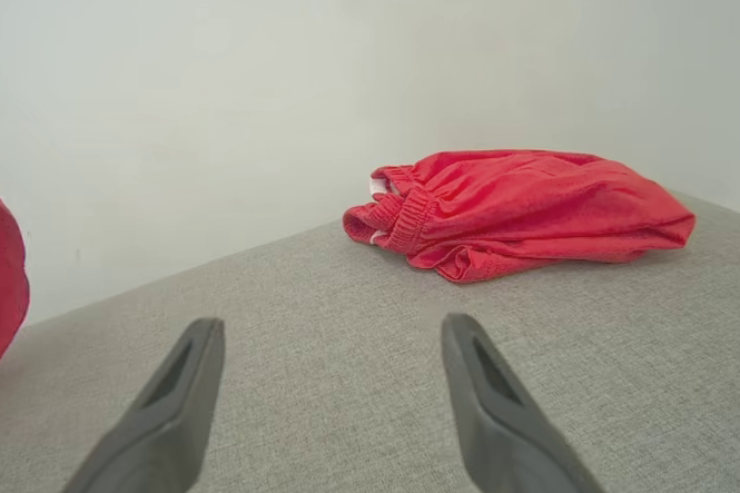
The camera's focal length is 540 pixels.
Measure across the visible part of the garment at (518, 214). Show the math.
True size ≈ 22.3 cm
Edge pixels: (343, 220), (687, 210)
Size in the image = √((687 - 343)² + (220 - 210)²) = 344 px
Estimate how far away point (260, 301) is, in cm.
36.3
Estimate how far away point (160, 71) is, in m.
0.534
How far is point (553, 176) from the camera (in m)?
0.314
